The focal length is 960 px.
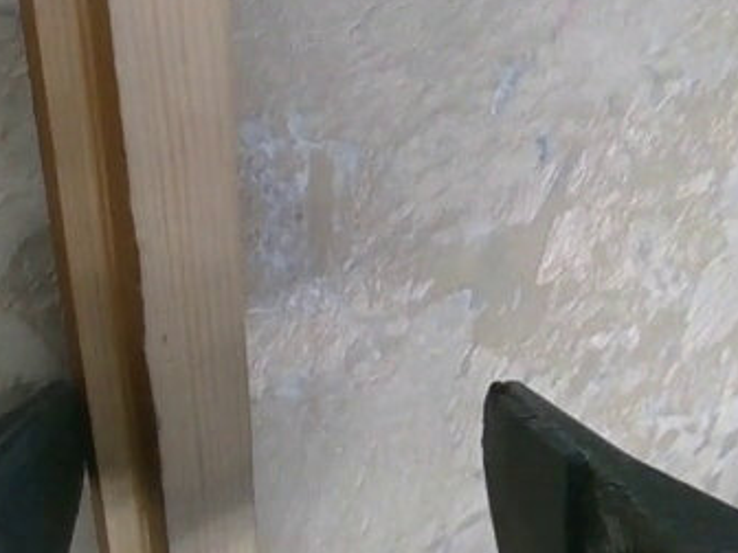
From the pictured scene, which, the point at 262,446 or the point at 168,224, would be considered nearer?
the point at 168,224

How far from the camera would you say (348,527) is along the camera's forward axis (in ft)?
0.653

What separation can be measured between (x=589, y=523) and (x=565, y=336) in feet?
0.408

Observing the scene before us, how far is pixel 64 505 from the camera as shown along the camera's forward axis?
13.4 cm

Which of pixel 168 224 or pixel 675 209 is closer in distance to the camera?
pixel 168 224

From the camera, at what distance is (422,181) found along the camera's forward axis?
17.8cm

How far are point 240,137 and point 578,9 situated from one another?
0.248 feet

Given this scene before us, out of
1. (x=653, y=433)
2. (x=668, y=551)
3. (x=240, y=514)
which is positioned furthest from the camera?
(x=653, y=433)

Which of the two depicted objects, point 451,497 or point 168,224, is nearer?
point 168,224

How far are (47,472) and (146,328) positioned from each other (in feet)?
0.077

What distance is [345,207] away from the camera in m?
0.170

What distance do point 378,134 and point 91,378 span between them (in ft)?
0.216

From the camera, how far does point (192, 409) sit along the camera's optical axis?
0.139 m

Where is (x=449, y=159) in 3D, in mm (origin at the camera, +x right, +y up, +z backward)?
(14, 22, -181)

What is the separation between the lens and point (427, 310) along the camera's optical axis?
7.51 inches

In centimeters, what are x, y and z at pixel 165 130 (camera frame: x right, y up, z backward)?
(-2.6, 1.9, -12.1)

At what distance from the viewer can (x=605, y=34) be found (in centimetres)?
19.4

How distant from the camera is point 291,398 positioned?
0.177 metres

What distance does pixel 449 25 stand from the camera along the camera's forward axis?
0.169 meters

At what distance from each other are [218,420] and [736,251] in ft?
0.523

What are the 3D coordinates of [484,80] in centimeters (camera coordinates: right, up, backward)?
(2.1, 3.6, -17.9)

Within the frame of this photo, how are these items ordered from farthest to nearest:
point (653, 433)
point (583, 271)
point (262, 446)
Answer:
point (653, 433) → point (583, 271) → point (262, 446)

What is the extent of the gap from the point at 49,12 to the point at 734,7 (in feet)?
0.514
